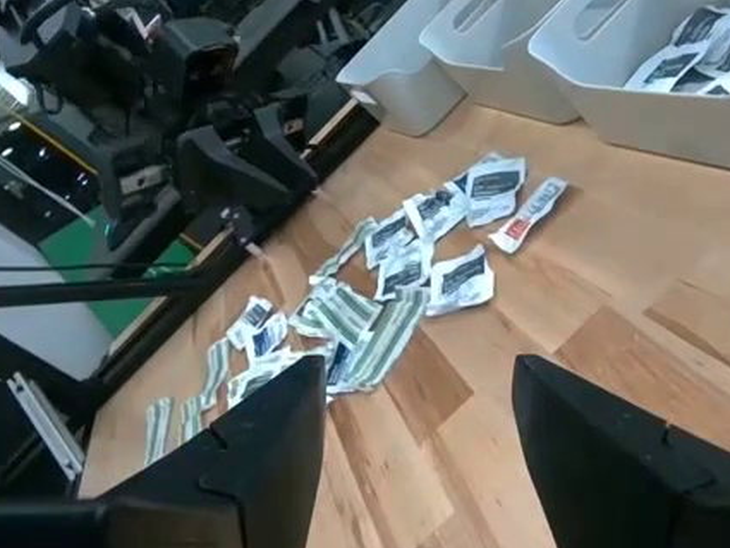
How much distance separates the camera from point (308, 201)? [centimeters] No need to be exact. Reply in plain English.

In camera coordinates, point (308, 201) has a depth of 69 centimeters.

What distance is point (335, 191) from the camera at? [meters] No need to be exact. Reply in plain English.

Point (335, 191) sits 0.65 meters from the camera.

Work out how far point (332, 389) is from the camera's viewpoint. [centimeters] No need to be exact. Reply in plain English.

Point (332, 389) lies at roughly 40 centimeters from the camera.

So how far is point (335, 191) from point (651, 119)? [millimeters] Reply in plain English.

The straight-line distance between point (335, 191) and point (651, 119) is 398 millimeters.

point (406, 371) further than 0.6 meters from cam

no

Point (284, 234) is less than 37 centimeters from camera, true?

no

